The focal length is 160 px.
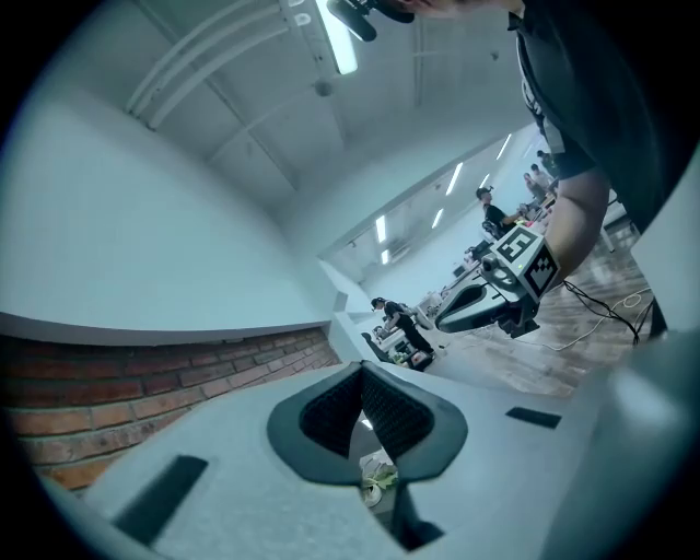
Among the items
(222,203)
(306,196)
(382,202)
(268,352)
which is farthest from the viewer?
(306,196)

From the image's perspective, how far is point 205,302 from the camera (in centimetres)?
48.7

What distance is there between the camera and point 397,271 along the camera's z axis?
5.423m

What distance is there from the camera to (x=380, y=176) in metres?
1.881

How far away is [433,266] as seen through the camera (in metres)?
5.274

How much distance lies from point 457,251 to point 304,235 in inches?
211.22

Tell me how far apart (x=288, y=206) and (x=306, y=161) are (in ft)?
2.252

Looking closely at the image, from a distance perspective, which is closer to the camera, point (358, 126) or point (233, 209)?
point (233, 209)

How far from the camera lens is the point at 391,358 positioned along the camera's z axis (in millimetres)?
2150

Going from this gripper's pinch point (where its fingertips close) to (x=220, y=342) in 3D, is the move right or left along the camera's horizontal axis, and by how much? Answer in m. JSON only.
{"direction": "left", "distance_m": 0.579}

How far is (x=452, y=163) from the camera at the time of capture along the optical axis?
1802 millimetres

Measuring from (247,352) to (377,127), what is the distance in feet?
10.228

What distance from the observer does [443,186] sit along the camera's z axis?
3.797 meters

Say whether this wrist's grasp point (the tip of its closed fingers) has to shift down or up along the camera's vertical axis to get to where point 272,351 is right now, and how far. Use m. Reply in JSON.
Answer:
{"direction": "down", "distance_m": 0.347}

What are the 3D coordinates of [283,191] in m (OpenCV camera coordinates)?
(-0.933, -1.187, 1.969)

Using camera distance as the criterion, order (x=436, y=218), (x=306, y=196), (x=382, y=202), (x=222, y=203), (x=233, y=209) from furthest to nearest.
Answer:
(x=436, y=218)
(x=306, y=196)
(x=382, y=202)
(x=233, y=209)
(x=222, y=203)

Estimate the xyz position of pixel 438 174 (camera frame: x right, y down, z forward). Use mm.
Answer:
(1131, -1421, 1855)

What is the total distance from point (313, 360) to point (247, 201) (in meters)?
1.721

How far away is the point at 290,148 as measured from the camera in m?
1.666

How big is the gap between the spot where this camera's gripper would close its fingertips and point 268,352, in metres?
0.901

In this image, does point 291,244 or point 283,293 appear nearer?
point 283,293

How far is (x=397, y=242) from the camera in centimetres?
506.3

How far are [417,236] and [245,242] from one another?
547.7cm

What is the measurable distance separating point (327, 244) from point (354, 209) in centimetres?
53.3

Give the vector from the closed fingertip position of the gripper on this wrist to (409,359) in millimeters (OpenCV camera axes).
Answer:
(660, 890, 1698)

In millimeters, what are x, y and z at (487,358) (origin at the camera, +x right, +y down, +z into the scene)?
(1572, 919, 1526)
